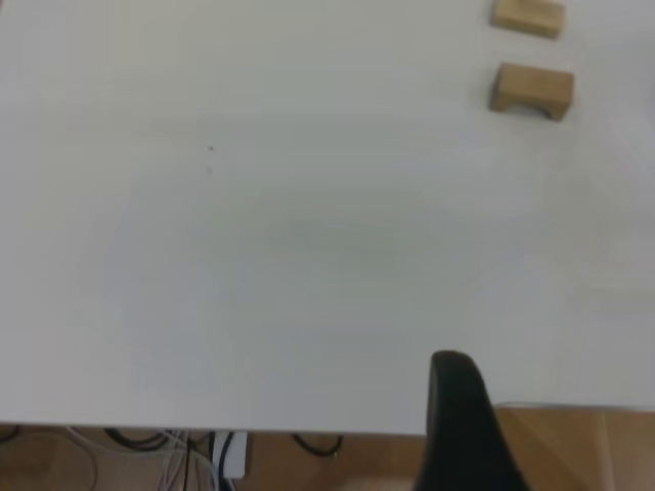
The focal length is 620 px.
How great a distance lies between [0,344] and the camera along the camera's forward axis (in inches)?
18.08

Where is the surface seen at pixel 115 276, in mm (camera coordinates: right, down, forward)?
(-166, 18, 478)

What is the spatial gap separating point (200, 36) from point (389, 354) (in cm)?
33.0

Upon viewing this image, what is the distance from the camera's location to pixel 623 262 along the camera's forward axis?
1.607 ft

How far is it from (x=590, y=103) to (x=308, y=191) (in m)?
0.26

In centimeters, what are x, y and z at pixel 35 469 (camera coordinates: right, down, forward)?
(-55.7, 40.3, 117.8)

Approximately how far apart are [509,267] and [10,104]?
0.43m

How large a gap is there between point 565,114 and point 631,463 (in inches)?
34.30

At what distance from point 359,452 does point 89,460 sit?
50.4cm

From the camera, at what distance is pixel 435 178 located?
0.51 metres

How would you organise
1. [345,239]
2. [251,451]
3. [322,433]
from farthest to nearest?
[251,451]
[345,239]
[322,433]

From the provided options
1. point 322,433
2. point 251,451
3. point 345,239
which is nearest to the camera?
point 322,433

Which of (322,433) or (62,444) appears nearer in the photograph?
(322,433)

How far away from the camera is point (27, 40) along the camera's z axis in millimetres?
562

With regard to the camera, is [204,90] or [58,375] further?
[204,90]

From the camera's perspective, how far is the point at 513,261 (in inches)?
19.23

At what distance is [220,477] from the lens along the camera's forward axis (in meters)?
1.16

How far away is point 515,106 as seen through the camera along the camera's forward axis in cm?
54.0

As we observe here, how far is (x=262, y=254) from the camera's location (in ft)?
1.60

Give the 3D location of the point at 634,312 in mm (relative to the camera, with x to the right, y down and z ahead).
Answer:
(225, 45, 475)

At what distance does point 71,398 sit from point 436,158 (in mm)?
334

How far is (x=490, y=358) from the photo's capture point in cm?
45.9

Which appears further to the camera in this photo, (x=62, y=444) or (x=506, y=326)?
(x=62, y=444)
